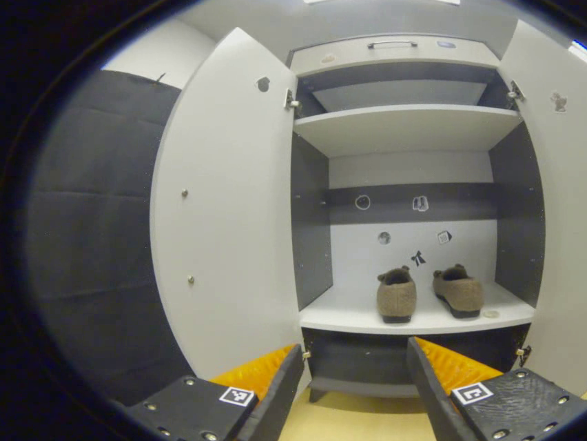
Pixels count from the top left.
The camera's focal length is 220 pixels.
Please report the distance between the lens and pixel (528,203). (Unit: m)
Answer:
0.254 m.
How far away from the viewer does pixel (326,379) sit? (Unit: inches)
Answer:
16.7 in.
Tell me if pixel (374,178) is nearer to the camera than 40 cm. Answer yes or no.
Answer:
No.
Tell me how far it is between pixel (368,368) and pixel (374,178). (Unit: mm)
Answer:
609 mm.
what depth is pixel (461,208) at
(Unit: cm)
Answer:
46.7 cm.
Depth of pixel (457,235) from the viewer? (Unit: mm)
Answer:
471 mm.
